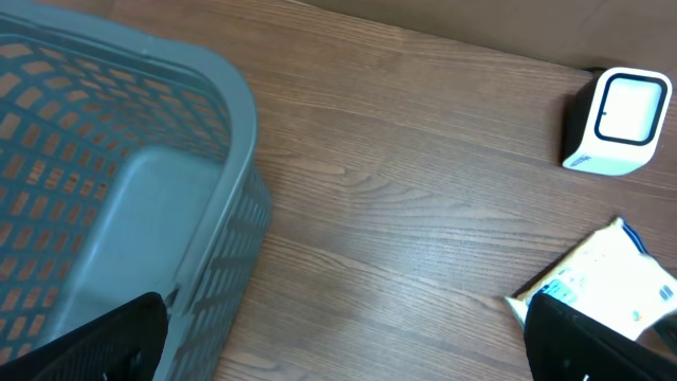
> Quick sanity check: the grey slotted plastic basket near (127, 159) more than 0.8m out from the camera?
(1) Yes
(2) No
2
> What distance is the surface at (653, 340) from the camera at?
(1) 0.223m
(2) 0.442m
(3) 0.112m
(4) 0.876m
2
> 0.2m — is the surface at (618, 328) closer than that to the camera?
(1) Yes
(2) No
2
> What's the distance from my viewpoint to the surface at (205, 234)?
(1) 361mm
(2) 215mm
2
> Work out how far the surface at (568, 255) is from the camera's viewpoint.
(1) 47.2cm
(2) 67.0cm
1
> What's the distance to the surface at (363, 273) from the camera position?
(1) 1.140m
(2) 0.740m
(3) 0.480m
3
